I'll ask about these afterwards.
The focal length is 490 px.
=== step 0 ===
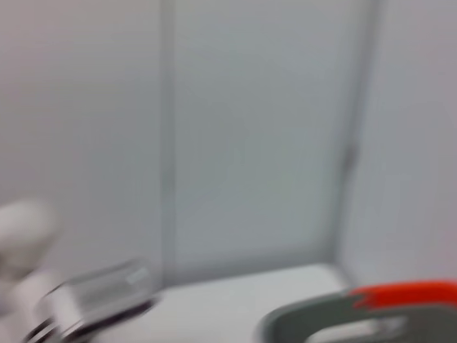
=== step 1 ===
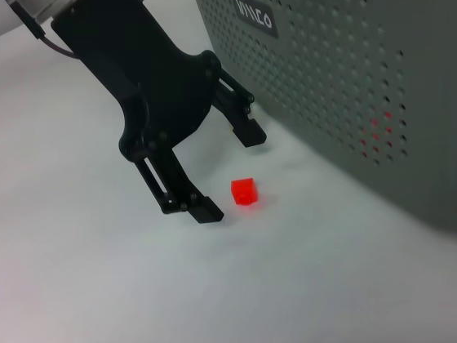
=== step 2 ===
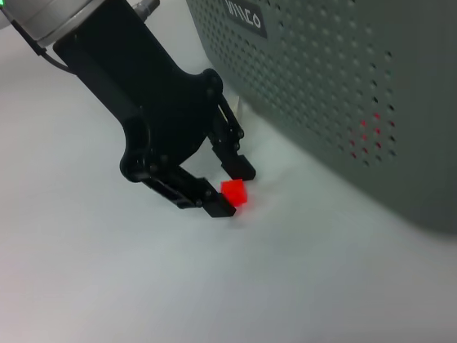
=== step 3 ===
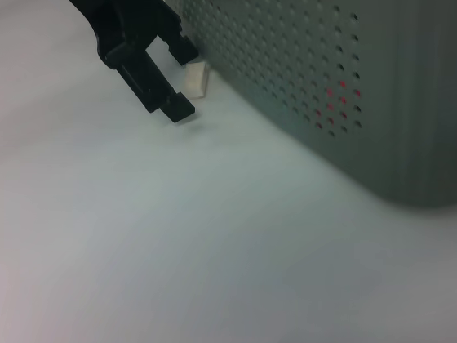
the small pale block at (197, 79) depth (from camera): 38.9 cm.
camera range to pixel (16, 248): 33.3 cm.
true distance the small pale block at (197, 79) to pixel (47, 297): 19.1 cm.
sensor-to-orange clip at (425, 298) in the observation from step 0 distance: 53.9 cm.
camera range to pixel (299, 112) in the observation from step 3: 29.8 cm.
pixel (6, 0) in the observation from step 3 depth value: 58.3 cm.
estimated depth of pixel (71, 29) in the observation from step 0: 62.3 cm.
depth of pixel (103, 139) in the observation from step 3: 38.4 cm.
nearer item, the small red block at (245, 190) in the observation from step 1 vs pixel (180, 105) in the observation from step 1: Pixel (180, 105) in the observation from step 1.
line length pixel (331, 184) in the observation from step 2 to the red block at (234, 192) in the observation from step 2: 6.6 cm.
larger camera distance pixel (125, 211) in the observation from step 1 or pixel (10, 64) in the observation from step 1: Pixel (10, 64) in the observation from step 1.
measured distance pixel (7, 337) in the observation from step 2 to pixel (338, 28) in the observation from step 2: 27.7 cm.
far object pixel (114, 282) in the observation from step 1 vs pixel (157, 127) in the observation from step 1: Pixel (114, 282) in the observation from step 1.
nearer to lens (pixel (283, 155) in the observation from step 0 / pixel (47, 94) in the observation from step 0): Pixel (47, 94) in the observation from step 0.
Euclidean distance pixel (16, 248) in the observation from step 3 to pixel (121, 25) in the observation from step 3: 16.2 cm.
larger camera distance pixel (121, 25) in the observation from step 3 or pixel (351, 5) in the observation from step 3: Pixel (121, 25) in the observation from step 3.
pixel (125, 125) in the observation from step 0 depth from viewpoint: 69.7 cm.
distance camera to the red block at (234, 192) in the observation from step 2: 34.1 cm.
